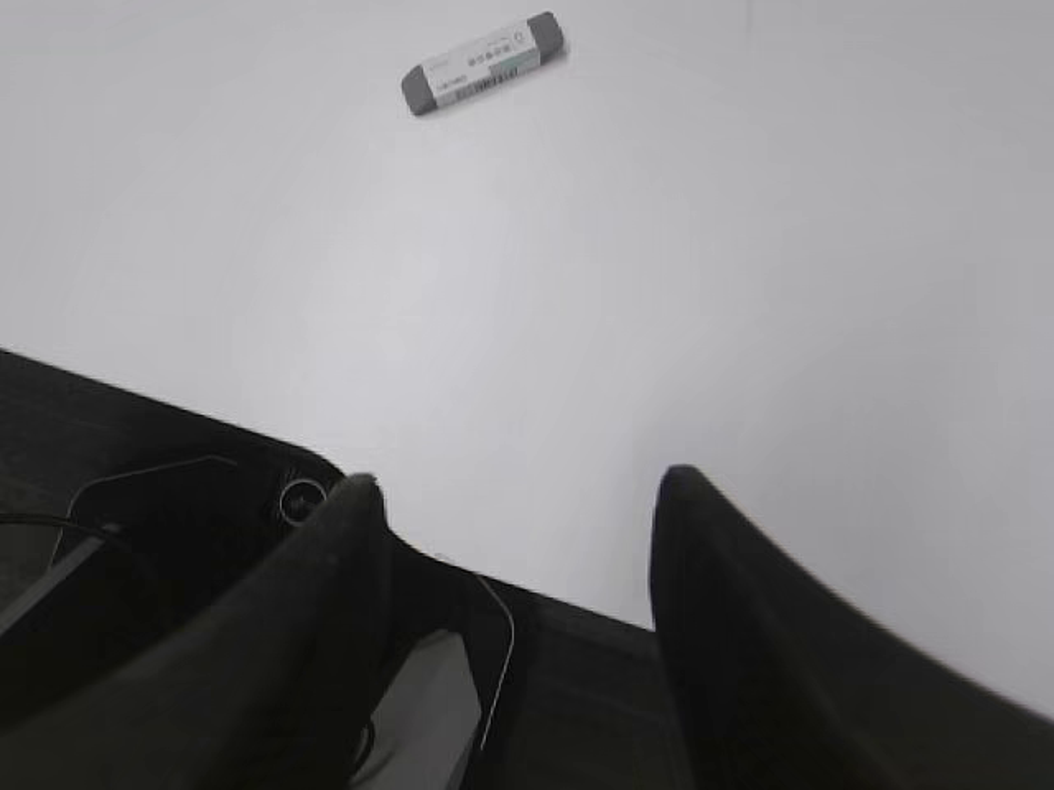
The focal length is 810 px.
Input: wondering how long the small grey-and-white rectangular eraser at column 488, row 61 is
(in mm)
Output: I'd guess 63 millimeters.
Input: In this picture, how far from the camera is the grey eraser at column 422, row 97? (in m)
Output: Roughly 0.306 meters.
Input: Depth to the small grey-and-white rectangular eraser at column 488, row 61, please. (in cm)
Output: It's about 30.4 centimeters away.
